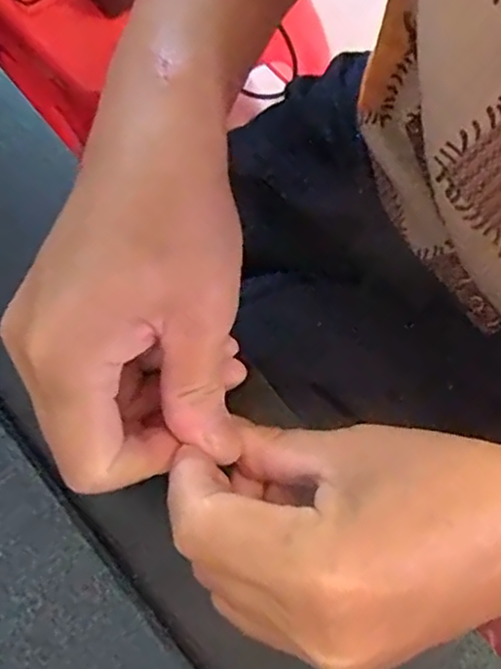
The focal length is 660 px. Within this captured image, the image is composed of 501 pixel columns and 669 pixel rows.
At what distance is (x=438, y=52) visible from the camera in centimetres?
24.6

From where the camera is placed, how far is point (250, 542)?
184mm

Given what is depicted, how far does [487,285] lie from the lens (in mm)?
314

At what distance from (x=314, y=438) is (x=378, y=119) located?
0.744 ft

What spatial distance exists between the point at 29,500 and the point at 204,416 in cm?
7.6

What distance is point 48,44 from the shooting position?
2.262ft

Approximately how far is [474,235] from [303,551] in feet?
0.608

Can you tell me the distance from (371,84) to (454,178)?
0.415 ft

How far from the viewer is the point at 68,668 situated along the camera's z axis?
22.8 cm

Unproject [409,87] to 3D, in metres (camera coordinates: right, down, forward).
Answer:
(0.092, -0.142, 0.371)

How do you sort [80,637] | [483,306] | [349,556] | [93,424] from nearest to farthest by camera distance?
[349,556] → [93,424] → [80,637] → [483,306]

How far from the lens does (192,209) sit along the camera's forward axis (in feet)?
0.688

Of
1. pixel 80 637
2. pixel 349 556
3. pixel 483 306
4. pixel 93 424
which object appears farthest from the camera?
pixel 483 306

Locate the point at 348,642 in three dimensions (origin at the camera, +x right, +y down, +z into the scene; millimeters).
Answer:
(27, 83, 176)

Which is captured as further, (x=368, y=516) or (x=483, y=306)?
(x=483, y=306)

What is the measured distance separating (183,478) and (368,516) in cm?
5.8

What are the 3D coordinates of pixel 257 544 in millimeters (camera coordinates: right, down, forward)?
(3, 58, 183)

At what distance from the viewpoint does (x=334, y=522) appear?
182 millimetres

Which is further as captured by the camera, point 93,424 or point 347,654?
point 93,424

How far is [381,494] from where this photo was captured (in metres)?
0.192

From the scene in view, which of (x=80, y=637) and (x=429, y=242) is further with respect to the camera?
(x=429, y=242)

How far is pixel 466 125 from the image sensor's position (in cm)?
26.0

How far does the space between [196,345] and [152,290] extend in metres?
0.026
